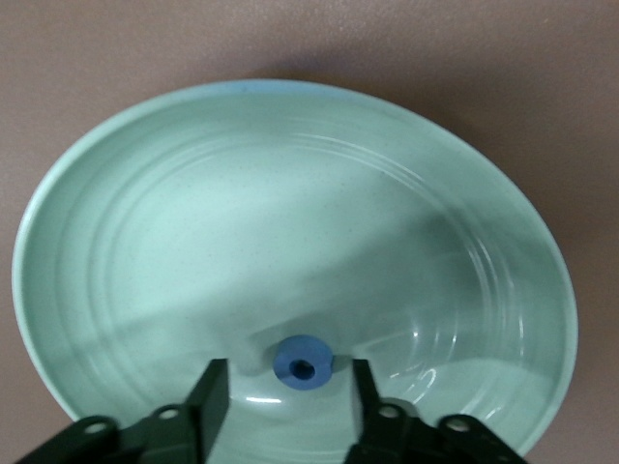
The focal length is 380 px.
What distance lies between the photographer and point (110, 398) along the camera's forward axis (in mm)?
162

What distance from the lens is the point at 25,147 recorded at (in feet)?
0.442

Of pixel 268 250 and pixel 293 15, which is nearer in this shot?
pixel 293 15

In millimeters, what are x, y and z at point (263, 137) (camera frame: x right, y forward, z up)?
(-15, 116, 31)

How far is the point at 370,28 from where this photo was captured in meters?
0.108

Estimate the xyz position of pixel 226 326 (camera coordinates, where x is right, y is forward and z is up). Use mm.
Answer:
(-36, 155, -37)

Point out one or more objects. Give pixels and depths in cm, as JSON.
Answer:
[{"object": "green plate", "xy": [146, 242], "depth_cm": 14.1}]

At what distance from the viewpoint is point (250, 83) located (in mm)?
94

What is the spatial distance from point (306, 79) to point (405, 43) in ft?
0.102

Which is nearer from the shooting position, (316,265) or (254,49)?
(254,49)

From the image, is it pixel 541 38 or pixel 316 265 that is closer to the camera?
pixel 541 38

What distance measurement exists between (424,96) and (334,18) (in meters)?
0.035

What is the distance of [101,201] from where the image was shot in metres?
0.126

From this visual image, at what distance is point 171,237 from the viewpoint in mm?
139

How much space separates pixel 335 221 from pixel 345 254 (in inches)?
0.53

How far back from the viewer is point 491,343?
140 mm

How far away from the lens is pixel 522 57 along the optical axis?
0.355 ft

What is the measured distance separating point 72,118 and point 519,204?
146 millimetres
